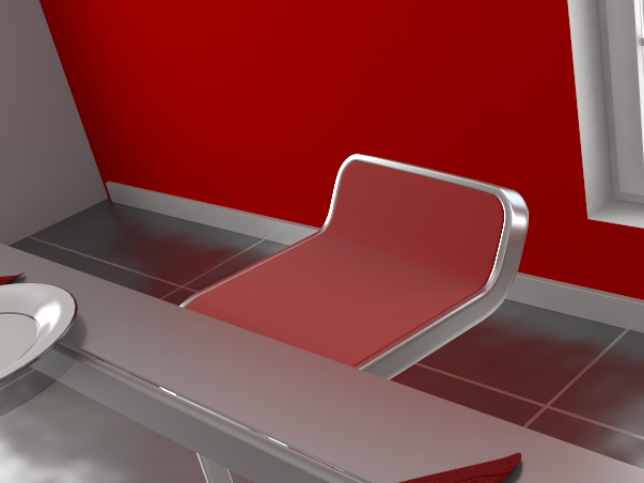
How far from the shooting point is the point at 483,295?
1287 millimetres

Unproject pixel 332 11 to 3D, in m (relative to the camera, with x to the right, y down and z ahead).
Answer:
(0.03, -0.66, 2.78)

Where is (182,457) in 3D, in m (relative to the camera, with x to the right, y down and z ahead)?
(-0.09, 0.15, 0.64)

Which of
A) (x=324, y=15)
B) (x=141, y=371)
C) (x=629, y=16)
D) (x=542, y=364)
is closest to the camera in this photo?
(x=141, y=371)

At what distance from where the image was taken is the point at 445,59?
254 cm

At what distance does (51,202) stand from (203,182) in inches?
32.8

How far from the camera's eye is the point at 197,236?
145 inches

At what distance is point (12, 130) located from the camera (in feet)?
13.1

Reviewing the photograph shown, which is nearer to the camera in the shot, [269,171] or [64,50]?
[269,171]

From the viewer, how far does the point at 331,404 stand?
0.66 metres

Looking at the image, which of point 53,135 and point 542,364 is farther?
point 53,135

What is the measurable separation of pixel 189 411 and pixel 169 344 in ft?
0.37

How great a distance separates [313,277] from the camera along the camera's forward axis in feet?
4.74

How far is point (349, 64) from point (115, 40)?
1.25m

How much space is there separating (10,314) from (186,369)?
0.25m

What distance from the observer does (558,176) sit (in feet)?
8.00

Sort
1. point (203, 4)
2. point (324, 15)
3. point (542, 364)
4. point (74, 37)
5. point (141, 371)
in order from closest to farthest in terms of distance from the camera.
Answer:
point (141, 371)
point (542, 364)
point (324, 15)
point (203, 4)
point (74, 37)

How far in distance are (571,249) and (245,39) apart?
129cm

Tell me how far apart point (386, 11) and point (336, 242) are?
1.26 m

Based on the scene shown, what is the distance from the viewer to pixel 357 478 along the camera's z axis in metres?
0.58

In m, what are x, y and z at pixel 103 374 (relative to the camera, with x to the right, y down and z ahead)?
(-0.18, 0.11, 0.77)

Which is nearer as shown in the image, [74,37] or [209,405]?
[209,405]

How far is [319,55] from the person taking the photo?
2.90 metres
